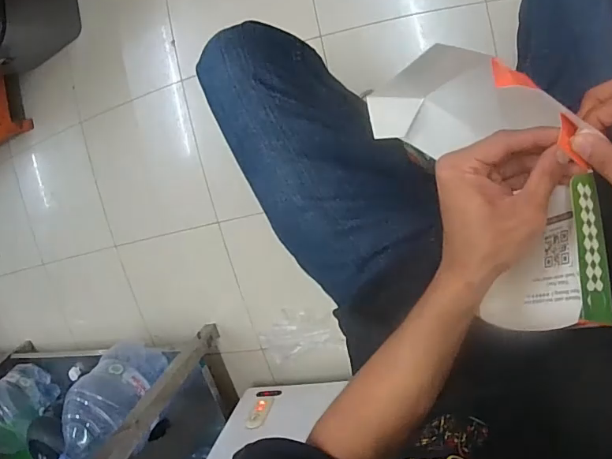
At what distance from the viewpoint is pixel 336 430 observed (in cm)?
36.1

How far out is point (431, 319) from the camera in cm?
33.1

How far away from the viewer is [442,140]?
39.6 cm

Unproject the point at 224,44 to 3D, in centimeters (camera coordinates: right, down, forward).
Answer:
(-9.8, -20.2, 50.8)

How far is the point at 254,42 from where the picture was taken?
20.18 inches

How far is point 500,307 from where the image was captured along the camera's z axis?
357mm

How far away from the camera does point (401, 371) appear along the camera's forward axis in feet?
1.116

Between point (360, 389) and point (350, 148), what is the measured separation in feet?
0.766

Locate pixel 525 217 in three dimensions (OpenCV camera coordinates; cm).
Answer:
(14.1, -0.8, 29.0)

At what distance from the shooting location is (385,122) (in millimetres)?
385

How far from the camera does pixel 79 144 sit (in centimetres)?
141.9

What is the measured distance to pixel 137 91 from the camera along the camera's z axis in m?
1.303

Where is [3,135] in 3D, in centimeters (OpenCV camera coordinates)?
(-102.1, -29.7, 134.9)
